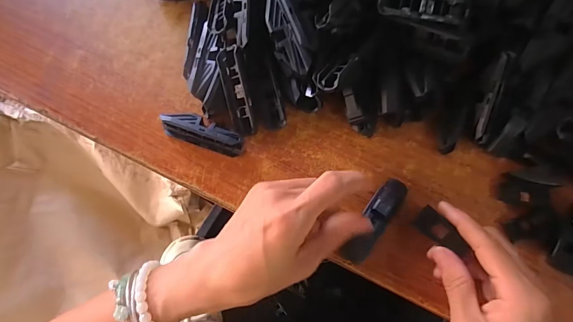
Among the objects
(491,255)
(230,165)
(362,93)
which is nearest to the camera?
(491,255)

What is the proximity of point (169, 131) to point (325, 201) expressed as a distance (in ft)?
0.534

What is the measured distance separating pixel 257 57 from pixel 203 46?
49 millimetres

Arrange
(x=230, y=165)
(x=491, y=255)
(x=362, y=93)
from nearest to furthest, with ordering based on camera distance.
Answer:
(x=491, y=255), (x=362, y=93), (x=230, y=165)

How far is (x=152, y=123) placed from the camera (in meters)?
0.306

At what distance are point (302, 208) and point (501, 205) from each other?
18.3 cm

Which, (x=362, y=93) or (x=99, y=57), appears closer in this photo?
(x=362, y=93)

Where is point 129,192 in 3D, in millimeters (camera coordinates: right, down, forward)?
(-344, 70, 763)

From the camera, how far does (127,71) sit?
0.319m

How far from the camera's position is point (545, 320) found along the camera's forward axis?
19.9 centimetres

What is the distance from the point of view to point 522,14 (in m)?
0.263

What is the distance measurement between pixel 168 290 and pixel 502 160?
286 mm

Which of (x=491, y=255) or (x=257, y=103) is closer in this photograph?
(x=491, y=255)

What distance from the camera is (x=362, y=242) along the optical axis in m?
0.273

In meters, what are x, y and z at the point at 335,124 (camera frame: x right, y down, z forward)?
(0.043, -0.032, 0.305)

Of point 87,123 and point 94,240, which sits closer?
point 87,123

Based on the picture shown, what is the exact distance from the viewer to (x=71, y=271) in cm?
78.0

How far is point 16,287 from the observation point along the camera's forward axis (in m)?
0.741

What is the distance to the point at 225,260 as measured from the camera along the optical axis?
0.751 ft

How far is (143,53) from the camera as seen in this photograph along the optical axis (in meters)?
0.323

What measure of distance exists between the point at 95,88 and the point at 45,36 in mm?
75

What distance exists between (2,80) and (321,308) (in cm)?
61.0

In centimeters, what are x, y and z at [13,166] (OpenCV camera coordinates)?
(-59.6, 1.2, 76.0)
